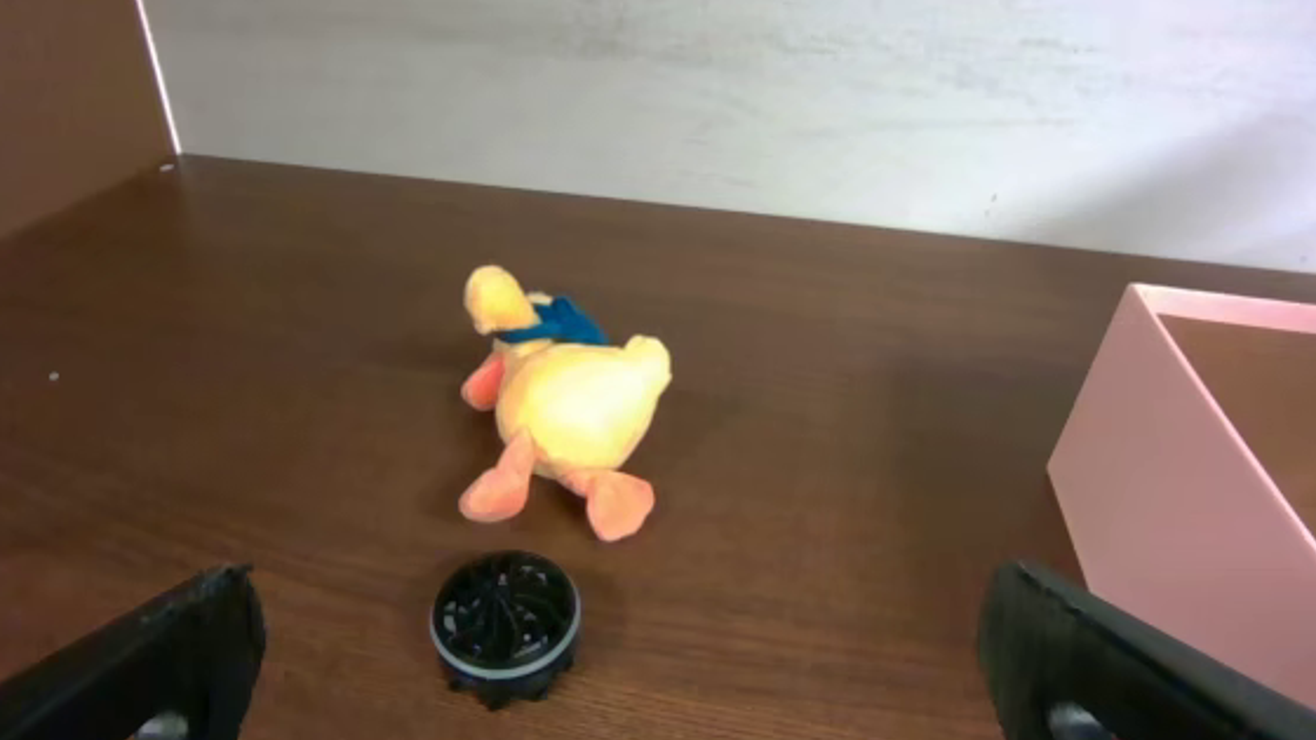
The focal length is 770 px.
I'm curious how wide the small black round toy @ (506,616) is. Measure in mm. 49 mm.
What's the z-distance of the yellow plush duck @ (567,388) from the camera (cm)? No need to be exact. 32 cm.
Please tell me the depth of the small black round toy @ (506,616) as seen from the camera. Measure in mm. 259 mm.
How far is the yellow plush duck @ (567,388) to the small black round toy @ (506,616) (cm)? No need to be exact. 10 cm.
